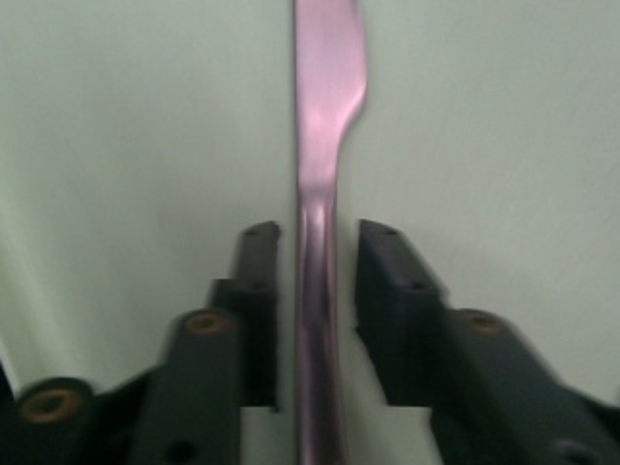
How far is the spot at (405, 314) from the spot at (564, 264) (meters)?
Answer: My estimate is 0.069 meters.
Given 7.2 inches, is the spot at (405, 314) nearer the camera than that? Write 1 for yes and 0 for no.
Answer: 1
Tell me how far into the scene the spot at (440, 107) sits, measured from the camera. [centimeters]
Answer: It's 12.7 centimeters away.
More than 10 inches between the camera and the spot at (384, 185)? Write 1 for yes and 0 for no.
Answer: 0
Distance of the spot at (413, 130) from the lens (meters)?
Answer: Estimated at 0.127 meters.
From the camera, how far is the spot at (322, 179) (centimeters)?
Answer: Approximately 12.8 centimeters.
